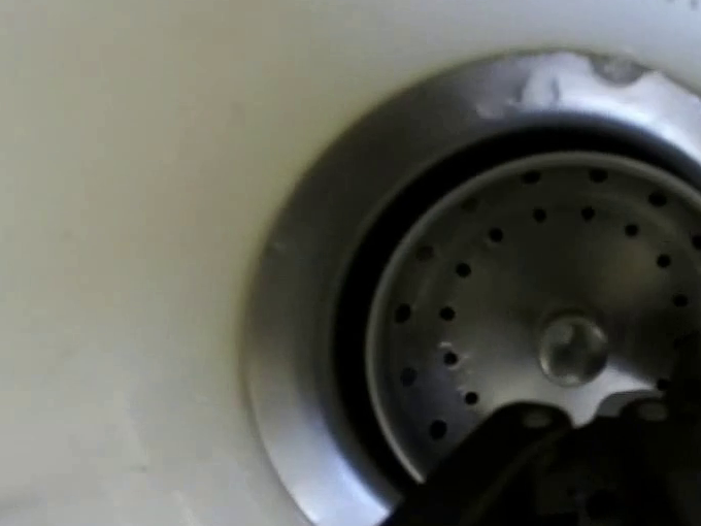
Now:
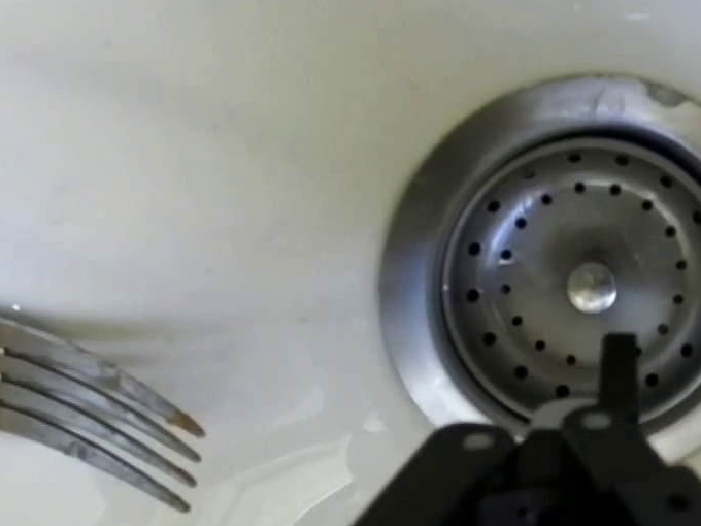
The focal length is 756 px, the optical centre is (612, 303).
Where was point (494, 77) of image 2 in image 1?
[363, 78]
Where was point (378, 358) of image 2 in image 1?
[265, 495]
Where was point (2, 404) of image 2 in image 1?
out of view
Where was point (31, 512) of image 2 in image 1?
out of view
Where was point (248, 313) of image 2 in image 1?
[53, 471]
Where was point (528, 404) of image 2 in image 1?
hidden
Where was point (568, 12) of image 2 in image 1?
out of view
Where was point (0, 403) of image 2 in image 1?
out of view
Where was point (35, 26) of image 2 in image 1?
out of view
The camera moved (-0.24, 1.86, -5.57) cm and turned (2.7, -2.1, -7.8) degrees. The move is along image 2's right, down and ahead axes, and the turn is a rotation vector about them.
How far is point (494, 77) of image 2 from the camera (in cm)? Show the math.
Match in image 1: (363, 78)
Lens distortion: small
Corrected for the turn = (363, 78) rotated by (-2.7, 2.1, 7.8) degrees = (426, 89)
Shift in x = 426 - 494 = -68 px
Pixels from centre = 426 - 612 = -186 px
Depth = (focal length · move right - pixels from centre · move ahead) / shift = (756 · (-0.24) - (-186) · (-5.57)) / (-68) = (-181.44 - 1036.02) / (-68) = -1217.46 / (-68) = 17.9 cm
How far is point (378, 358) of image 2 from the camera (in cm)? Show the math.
Match in image 1: (265, 495)
Lens distortion: small
Corrected for the turn = (265, 495) rotated by (-2.7, 2.1, 7.8) degrees = (269, 483)
Shift in y = 483 - 358 = 125 px
Pixels from centre = 483 - 303 = 180 px
Depth = (focal length · move down - pixels from centre · move ahead) / shift = (756 · 1.86 - 180 · (-5.57)) / 125 = (1406.16 - (-1002.6)) / 125 = 2408.76 / 125 = 19.3 cm
